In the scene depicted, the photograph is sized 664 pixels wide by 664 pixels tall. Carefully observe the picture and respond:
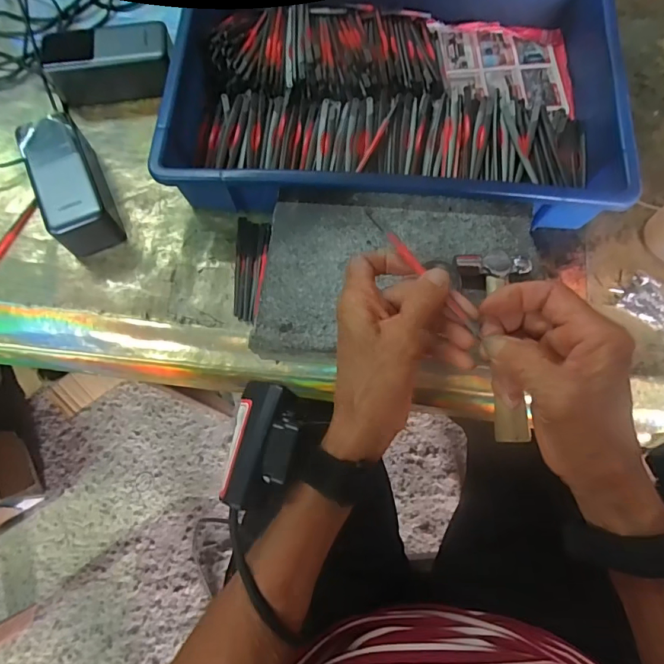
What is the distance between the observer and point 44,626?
80.9cm

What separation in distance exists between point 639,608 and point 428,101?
431 mm

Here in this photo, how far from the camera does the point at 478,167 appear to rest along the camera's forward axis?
42.8cm

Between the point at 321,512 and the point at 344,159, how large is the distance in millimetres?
335

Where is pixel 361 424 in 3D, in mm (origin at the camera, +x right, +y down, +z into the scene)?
(16, 49, 237)

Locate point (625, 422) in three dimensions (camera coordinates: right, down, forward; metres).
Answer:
(0.149, 0.046, 0.227)

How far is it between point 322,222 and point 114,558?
0.804 m

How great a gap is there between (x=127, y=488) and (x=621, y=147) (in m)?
0.946

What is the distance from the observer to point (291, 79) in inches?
18.25

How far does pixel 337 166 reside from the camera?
1.449 ft

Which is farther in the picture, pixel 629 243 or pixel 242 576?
pixel 629 243

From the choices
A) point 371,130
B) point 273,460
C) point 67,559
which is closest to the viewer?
point 273,460

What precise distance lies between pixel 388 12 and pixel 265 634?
58.1 cm

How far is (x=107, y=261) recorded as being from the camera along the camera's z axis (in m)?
0.442

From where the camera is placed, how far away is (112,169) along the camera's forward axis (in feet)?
1.560

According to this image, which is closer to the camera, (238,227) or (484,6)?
(238,227)

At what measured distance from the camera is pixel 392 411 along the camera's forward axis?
241mm

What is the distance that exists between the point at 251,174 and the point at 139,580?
807 mm

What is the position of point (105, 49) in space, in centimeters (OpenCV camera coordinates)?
(-23.0, -28.7, 45.4)

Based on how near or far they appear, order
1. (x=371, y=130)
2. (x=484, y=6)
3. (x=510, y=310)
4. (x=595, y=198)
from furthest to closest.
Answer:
(x=484, y=6)
(x=371, y=130)
(x=595, y=198)
(x=510, y=310)

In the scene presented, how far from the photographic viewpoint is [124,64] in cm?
45.9

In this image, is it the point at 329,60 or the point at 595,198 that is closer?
the point at 595,198

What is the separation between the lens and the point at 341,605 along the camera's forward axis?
16.54 inches
